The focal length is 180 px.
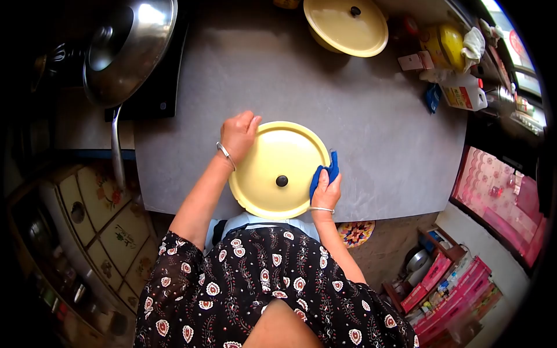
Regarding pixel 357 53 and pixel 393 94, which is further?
pixel 393 94

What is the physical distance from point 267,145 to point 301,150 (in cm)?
7.5

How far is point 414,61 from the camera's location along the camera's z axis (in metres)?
0.352

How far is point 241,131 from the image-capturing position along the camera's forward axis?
315 millimetres

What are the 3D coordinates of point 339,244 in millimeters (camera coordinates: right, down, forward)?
(135, 158, 357)

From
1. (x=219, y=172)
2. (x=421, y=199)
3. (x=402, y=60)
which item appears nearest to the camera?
(x=219, y=172)

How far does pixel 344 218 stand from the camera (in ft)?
2.001

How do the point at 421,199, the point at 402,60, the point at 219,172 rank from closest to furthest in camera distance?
the point at 219,172 < the point at 402,60 < the point at 421,199

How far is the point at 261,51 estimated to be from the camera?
1.294 ft

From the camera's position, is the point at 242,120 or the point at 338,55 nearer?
the point at 242,120

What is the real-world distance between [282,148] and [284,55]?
261mm

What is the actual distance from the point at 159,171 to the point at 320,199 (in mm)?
481

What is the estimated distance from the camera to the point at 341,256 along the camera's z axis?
13.61 inches

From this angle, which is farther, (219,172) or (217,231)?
(217,231)

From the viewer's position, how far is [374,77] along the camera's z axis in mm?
448

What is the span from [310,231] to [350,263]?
13.9cm

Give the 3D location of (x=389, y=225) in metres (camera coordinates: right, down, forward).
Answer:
(1.267, 0.603, 1.694)

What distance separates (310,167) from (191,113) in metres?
0.346

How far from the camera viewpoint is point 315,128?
18.94 inches

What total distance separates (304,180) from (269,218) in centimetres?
13.0

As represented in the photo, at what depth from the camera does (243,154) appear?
1.103 feet

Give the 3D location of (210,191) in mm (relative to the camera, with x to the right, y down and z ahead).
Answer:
(-120, 33, 304)

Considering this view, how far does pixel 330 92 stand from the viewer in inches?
17.79
